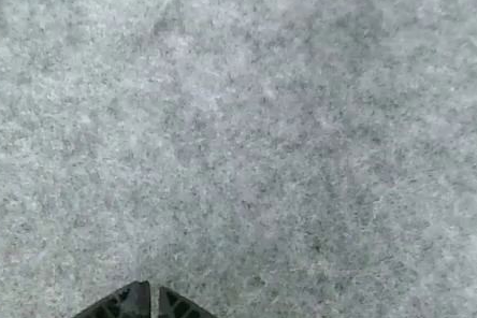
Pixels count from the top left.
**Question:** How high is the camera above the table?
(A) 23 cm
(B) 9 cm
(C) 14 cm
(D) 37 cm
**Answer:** C

